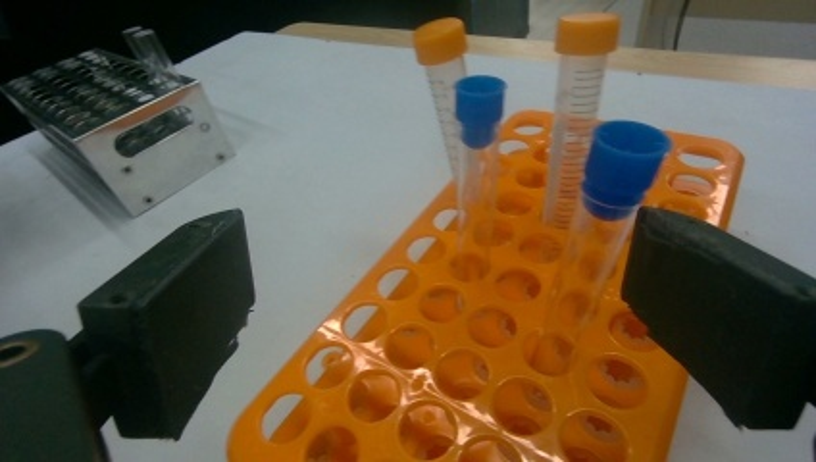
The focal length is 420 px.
Q: For the orange-capped tube located at 439,39 to reach the location of the orange rack located at 412,382, what distances along the camera's left/right, up/down and forward/back are needed? Use inches. Count right and up and forward as positive.
A: (-0.4, -4.9, -0.5)
Q: If someone slid the blue cap located at 480,89 over to the orange rack located at 412,382, would it travel up or down in the frame?
A: down
Q: Is the blue cap located at 480,89 under 1.2 in across? (Y/N)
A: Y
